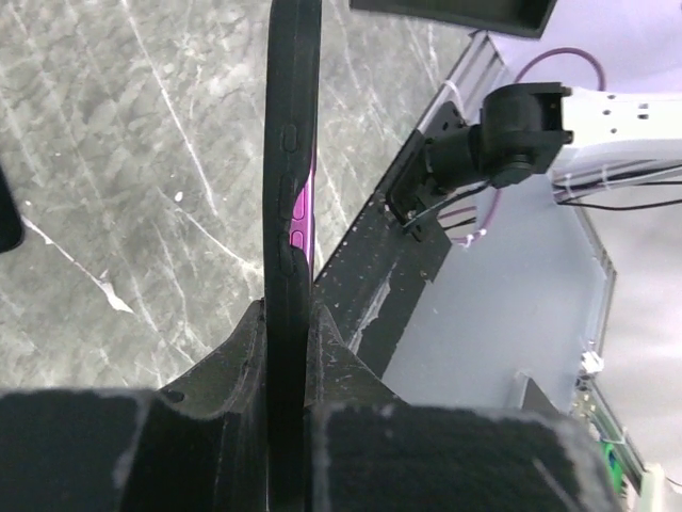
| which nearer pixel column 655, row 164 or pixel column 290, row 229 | pixel column 290, row 229 |
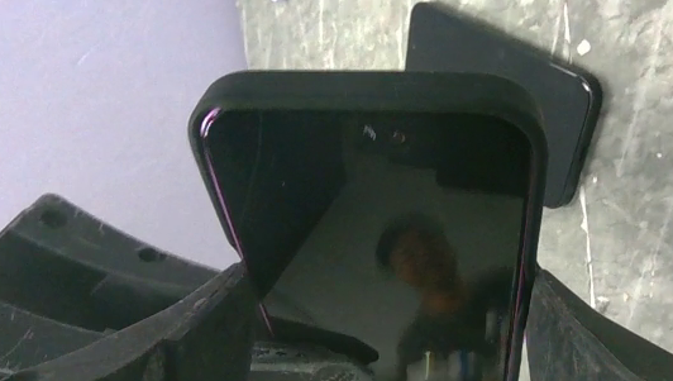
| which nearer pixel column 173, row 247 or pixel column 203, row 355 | pixel column 203, row 355 |
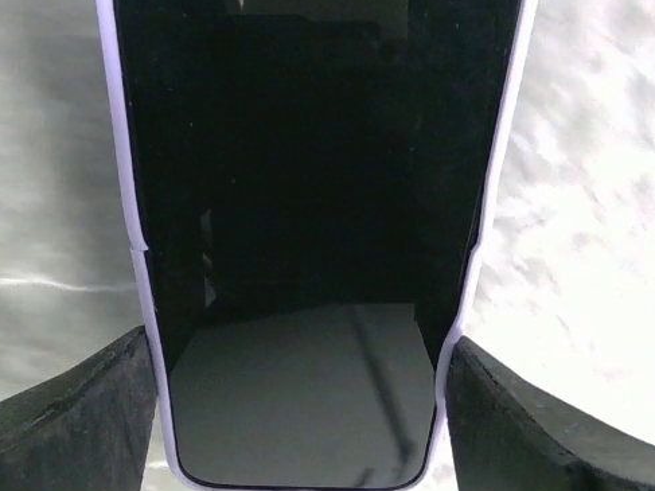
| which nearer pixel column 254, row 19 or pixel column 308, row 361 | pixel column 254, row 19 |
